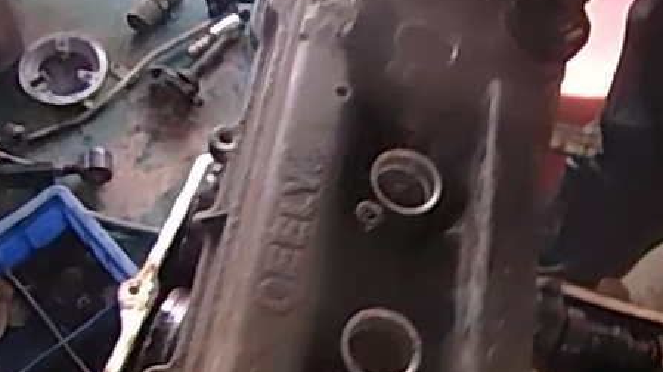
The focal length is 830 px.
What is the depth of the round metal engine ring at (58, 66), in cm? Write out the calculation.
Opposite edges: (16, 70), (110, 70)
Actual size ≈ 13.3 cm
Size in pixels = 110 − 16 = 94 px
Depth = focal length × actual size / size in pixels = 830 × 13.3 / 94 = 117.4 cm
